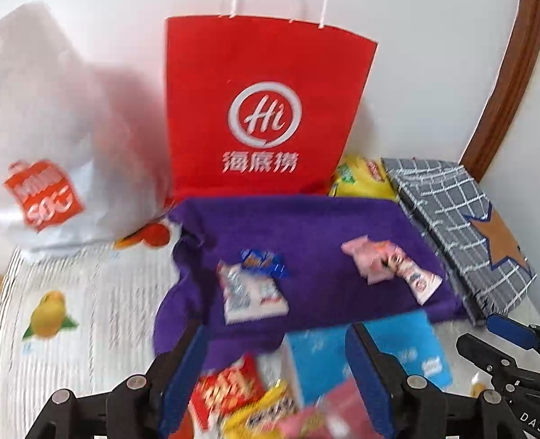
**closer to camera: the fruit-print sheet at (x=79, y=305) or the pink packets at (x=370, y=254)?**
the fruit-print sheet

**Tell me the distance from the viewpoint to the surface at (x=498, y=344). Answer in cm. Write numbers in words.**
twenty-seven centimetres

**I'd like to know the distance between the blue-and-white packet at (x=250, y=290) and the surface at (x=458, y=345). Answer in cm. Write numbers in words.**
twenty centimetres

**What's the spatial distance between the pink packets at (x=370, y=254) and the fruit-print sheet at (x=79, y=305) (cm)? Write numbers in words.**
thirty-seven centimetres

**Could you estimate how far the blue-and-white packet at (x=250, y=290) is from the camera (cm)? Write numbers in words.**
twenty-eight centimetres

**What is the depth separation between the surface at (x=174, y=410) and the surface at (x=284, y=114), the farther of the two (cm)? Write numbers in words.**
twenty-four centimetres

**does the camera sit more than 20 centimetres from the surface at (x=251, y=300)
Yes or no?**
yes

